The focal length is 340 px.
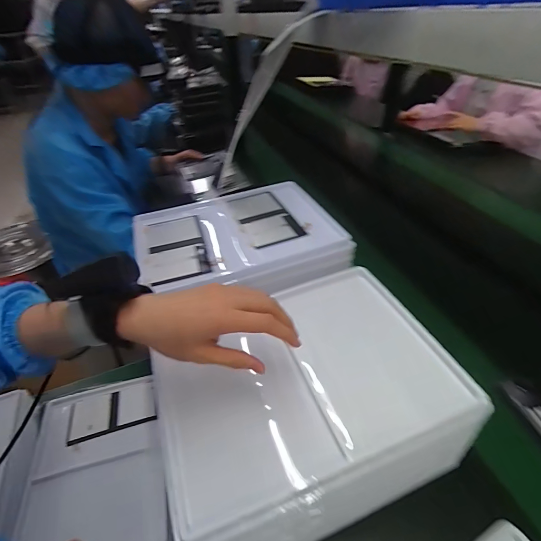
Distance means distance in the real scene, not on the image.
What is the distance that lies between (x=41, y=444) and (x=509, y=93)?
1935 millimetres

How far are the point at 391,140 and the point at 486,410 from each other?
140.6cm

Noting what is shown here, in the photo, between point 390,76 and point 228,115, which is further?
point 390,76

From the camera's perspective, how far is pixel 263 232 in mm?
555

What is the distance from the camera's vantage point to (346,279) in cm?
49.3

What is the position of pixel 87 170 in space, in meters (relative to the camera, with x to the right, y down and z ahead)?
(-0.383, -0.210, 0.700)

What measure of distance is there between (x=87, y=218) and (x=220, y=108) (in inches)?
26.21

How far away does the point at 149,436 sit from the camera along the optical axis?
2.100 ft

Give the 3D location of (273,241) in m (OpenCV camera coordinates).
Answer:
(0.006, -0.047, 0.541)

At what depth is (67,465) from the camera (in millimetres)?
602

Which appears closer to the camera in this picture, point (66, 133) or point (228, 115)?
point (66, 133)

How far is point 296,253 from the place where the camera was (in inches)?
19.67

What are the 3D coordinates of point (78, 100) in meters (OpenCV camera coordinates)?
(-0.424, -0.374, 0.736)

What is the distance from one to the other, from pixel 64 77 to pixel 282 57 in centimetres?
42.2

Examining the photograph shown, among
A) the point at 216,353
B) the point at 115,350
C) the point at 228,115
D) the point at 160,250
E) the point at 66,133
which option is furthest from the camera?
the point at 228,115

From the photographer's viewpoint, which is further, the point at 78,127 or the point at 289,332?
the point at 78,127

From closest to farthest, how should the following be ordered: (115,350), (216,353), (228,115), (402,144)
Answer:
(216,353) < (115,350) < (228,115) < (402,144)

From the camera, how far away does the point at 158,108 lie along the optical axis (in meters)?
1.332

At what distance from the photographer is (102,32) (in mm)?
683

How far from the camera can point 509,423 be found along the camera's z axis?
0.482m

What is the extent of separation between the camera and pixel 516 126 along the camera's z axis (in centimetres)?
125.4

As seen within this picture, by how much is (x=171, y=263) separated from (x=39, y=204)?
499mm

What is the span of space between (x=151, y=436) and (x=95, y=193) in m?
0.507
